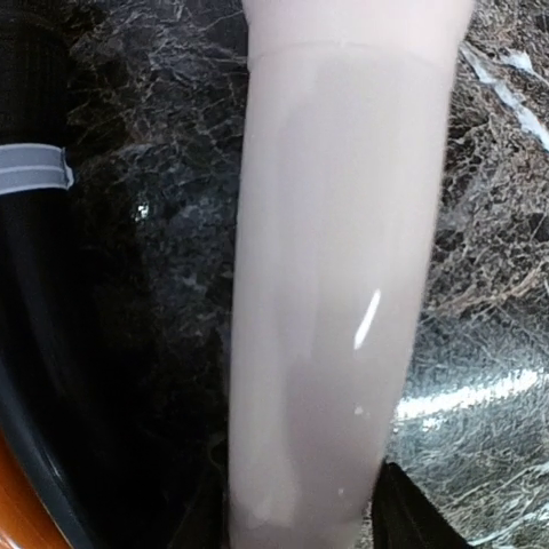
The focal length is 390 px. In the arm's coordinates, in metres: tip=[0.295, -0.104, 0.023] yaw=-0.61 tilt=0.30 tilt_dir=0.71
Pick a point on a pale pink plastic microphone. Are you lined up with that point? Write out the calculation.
Pale pink plastic microphone: pixel (355, 74)
Going straight down, the gripper lands at: (297, 484)
Gap right in the picture ~ 0.008 m
Gap up in the picture ~ 0.088 m
Picture right, in the arm's axes = (cos(yaw), sin(yaw)) = (cos(-0.61), sin(-0.61)) = (0.820, -0.573)
Picture up, in the arm's axes = (-sin(yaw), cos(yaw)) = (0.573, 0.820)
Move = gap right * picture right + gap up * picture up = 0.008 * (0.820, -0.573) + 0.088 * (0.573, 0.820) = (0.057, 0.068) m
Goal = tip + move = (0.295, -0.104) + (0.057, 0.068) = (0.352, -0.036) m
Distance to move = sqrt(0.057**2 + 0.068**2) = 0.089 m
Lined up (within 0.02 m)? 0.089 >= 0.02, so no
